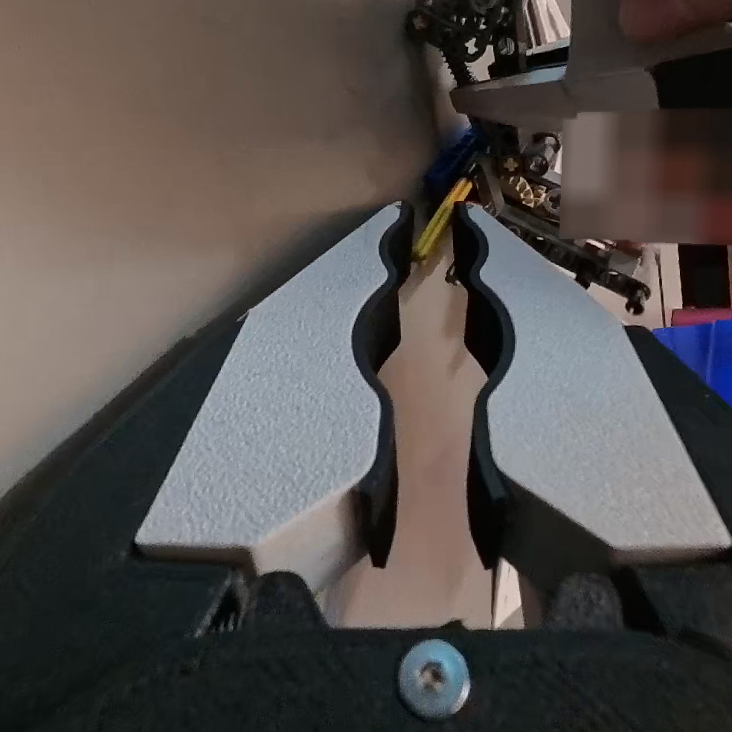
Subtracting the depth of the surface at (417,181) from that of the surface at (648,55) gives -5.6 centimetres.
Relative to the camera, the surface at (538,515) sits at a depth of 7.0 centimetres.
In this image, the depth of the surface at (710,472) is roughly 7.0 centimetres.
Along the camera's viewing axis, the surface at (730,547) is 6.4 centimetres out.
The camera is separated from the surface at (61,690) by 6.1 centimetres.
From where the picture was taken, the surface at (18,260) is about 8.1 centimetres away.
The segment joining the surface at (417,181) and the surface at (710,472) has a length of 11.6 centimetres.
